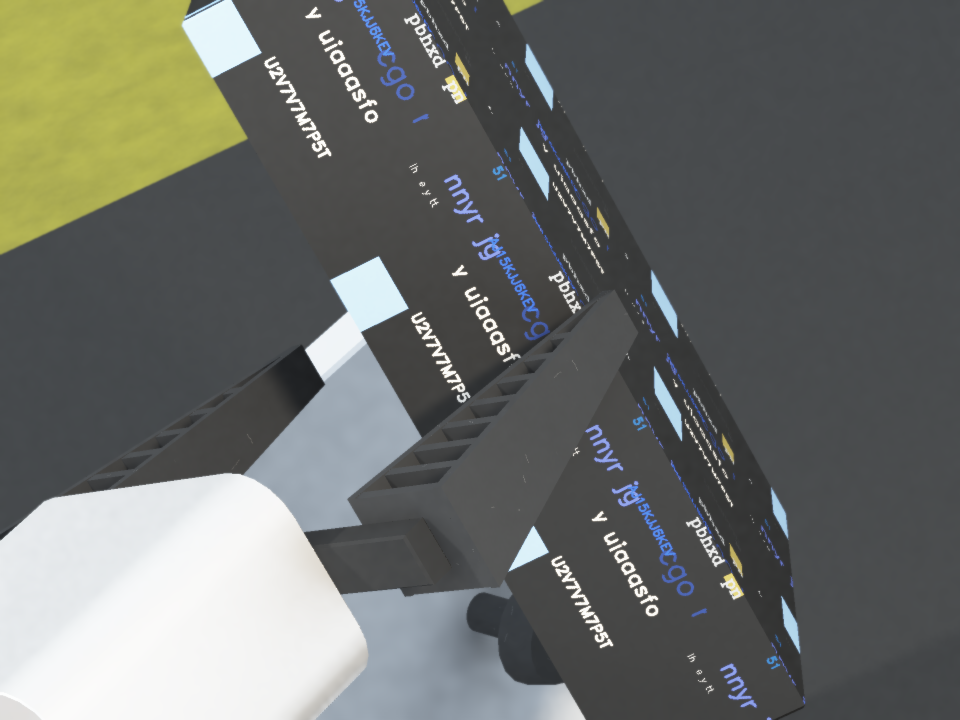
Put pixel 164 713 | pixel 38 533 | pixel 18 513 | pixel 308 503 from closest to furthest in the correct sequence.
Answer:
pixel 164 713
pixel 38 533
pixel 308 503
pixel 18 513

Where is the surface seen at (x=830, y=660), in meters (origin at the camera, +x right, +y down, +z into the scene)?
(0.094, 0.081, 1.046)

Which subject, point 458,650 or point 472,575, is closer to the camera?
point 472,575

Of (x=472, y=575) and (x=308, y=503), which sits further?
(x=308, y=503)

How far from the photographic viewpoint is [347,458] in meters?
0.917

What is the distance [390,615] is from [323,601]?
0.262m

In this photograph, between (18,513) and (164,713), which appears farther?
(18,513)

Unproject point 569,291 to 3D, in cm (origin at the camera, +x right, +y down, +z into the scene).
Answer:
(1.6, -1.3, 71.4)

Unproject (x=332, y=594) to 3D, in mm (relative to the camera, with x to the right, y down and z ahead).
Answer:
(-26, 41, 677)

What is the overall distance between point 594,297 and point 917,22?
2.037 ft

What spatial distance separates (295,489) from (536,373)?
225mm

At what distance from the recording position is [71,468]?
124.6 centimetres

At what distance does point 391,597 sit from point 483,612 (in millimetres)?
28

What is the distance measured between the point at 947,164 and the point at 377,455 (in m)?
0.366

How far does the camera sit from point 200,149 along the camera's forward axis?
3.353 m

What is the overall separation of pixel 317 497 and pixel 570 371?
0.224 metres

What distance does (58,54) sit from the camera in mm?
3593

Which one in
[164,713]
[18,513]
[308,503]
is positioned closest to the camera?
[164,713]

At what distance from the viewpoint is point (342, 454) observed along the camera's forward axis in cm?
91.5

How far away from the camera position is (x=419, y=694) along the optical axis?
94.9 cm

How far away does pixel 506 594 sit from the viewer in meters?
0.966

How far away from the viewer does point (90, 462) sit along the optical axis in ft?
4.086

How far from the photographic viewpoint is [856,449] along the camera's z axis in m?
1.123
